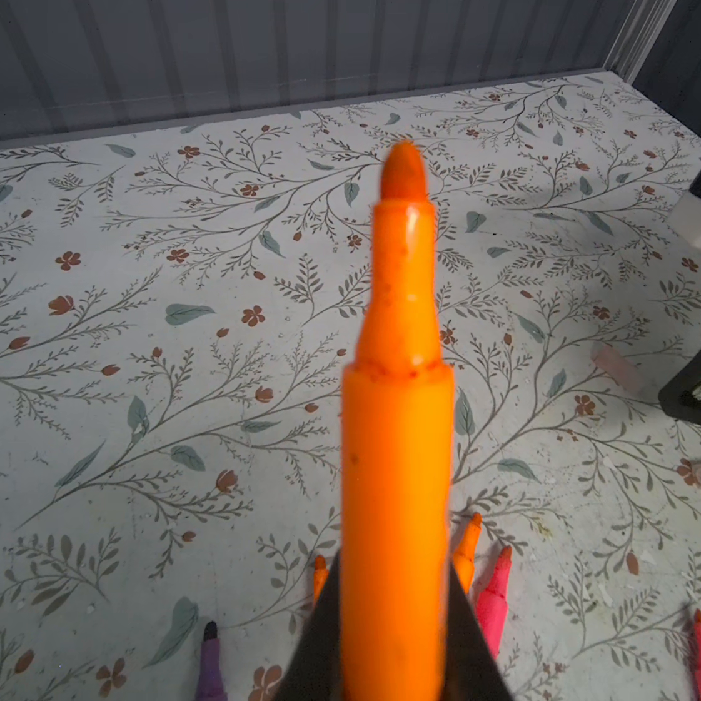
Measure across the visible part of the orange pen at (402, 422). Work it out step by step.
Actual span ≈ 1.4 cm
Edges: (343, 422), (453, 423)
Span in the image = √((453 − 343)² + (423 − 422)²) = 110 px
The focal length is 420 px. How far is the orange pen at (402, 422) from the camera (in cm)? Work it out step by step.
Depth = focal length × actual span / span in the image = 420 × 1.4 / 110 = 5.3 cm
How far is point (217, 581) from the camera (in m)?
0.212
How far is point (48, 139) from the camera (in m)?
0.386
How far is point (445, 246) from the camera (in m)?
0.370
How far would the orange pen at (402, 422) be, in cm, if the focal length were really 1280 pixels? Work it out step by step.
Depth = focal length × actual span / span in the image = 1280 × 1.4 / 110 = 16.3 cm
